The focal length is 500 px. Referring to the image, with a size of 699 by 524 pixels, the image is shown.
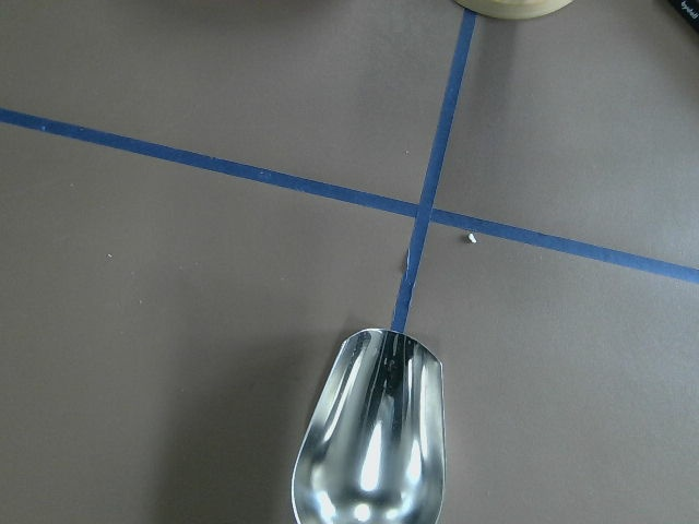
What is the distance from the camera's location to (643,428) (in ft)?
1.190

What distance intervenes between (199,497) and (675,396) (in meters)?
0.348

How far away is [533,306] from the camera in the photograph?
1.206 feet

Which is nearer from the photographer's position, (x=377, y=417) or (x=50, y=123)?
(x=377, y=417)

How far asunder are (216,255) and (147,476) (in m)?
0.162

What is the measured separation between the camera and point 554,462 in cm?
36.0

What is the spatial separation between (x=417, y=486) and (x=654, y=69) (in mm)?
351

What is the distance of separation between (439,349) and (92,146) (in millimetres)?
294

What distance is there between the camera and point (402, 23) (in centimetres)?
38.1

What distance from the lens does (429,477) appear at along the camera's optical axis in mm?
331

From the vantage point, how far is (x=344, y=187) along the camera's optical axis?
1.219ft

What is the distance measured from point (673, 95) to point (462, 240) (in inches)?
7.73

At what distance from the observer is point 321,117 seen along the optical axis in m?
0.375

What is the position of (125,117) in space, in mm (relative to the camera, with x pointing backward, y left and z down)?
(-372, 167, -106)

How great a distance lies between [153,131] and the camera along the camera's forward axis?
372 mm

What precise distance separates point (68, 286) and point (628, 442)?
41.8cm

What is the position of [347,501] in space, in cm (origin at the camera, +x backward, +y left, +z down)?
(-32.7, 0.2, 15.6)

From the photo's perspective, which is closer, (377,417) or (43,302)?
(377,417)

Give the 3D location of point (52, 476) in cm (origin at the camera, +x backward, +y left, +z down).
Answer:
(-35.3, 20.9, 15.2)

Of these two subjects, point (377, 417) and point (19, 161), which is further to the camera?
point (19, 161)

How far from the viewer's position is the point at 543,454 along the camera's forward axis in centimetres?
36.0
